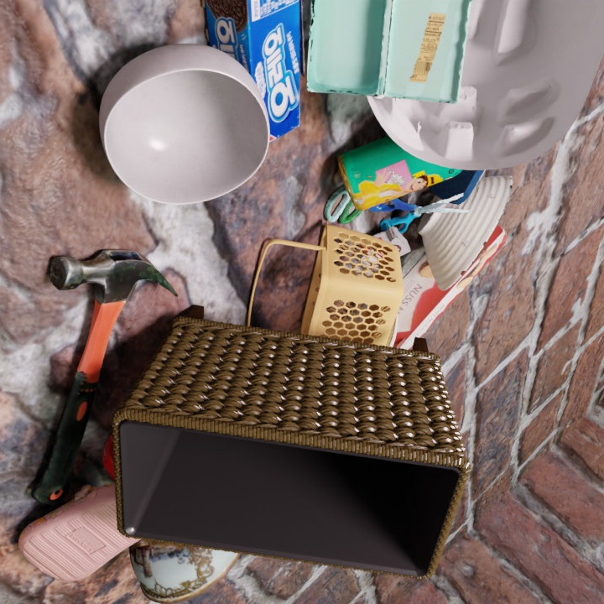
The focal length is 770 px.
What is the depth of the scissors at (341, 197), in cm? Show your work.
Edge pixels: (360, 147), (342, 224)
Real size across the line of sight ~ 9.3 cm
Size in pixels = sqrt((360 - 342)**2 + (224 - 147)**2) = 79 px
Depth = focal length * real size / size in pixels = 770 * 9.3 / 79 = 90.6 cm
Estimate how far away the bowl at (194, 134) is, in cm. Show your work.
Edge pixels: (98, 123), (269, 123)
Real size across the line of sight ~ 13.8 cm
Size in pixels = 269 - 98 = 171 px
Depth = focal length * real size / size in pixels = 770 * 13.8 / 171 = 62.1 cm
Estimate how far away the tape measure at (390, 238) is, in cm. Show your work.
Edge pixels: (381, 231), (409, 252)
Real size across the line of sight ~ 4.6 cm
Size in pixels = sqrt((409 - 381)**2 + (252 - 231)**2) = 35 px
Depth = focal length * real size / size in pixels = 770 * 4.6 / 35 = 101.2 cm
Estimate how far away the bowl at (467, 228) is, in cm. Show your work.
Edge pixels: (511, 177), (433, 277)
Real size across the line of sight ~ 17.1 cm
Size in pixels = sqrt((511 - 433)**2 + (277 - 177)**2) = 127 px
Depth = focal length * real size / size in pixels = 770 * 17.1 / 127 = 103.7 cm
